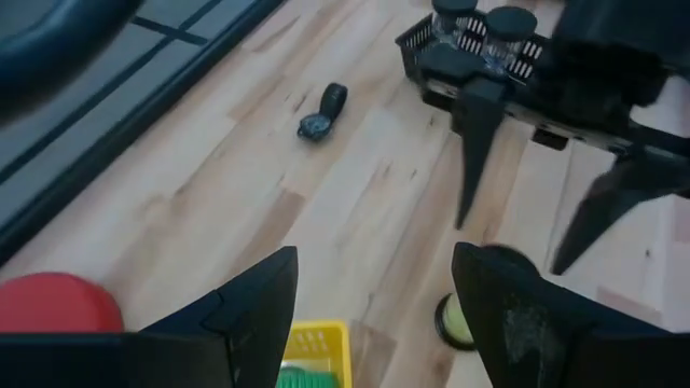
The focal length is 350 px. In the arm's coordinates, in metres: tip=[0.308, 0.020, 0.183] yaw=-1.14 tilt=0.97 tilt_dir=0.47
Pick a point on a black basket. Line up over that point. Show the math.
Black basket: at (415, 41)
Spot straight below the gripper: (374, 369)
Error right in the picture ≈ 0.062 m
Error up in the picture ≈ 0.336 m
Picture right, in the arm's axes = (cos(yaw), sin(yaw)) = (cos(-1.14), sin(-1.14)) = (0.418, -0.909)
Picture up, in the arm's axes = (-sin(yaw), cos(yaw)) = (0.909, 0.418)
Move = error right × picture right + error up × picture up = 0.062 × (0.418, -0.909) + 0.336 × (0.909, 0.418) = (0.331, 0.084) m
Target = tip + move = (0.308, 0.020) + (0.331, 0.084) = (0.639, 0.104) m
Distance to move = √(0.331² + 0.084²) = 0.341 m
Already lined up (within 0.02 m)? 0.341 ≥ 0.02, so no
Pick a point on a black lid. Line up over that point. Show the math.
Black lid: at (511, 21)
Spot straight below the gripper: (374, 369)
Error right in the picture ≈ 0.139 m
Error up in the picture ≈ 0.273 m
Picture right, in the arm's axes = (cos(yaw), sin(yaw)) = (cos(-1.14), sin(-1.14)) = (0.418, -0.909)
Picture up, in the arm's axes = (-sin(yaw), cos(yaw)) = (0.909, 0.418)
Move = error right × picture right + error up × picture up = 0.139 × (0.418, -0.909) + 0.273 × (0.909, 0.418) = (0.306, -0.012) m
Target = tip + move = (0.308, 0.020) + (0.306, -0.012) = (0.614, 0.008) m
Distance to move = √(0.306² + (-0.012)²) = 0.306 m
Already lined up (within 0.02 m)? 0.306 ≥ 0.02, so no
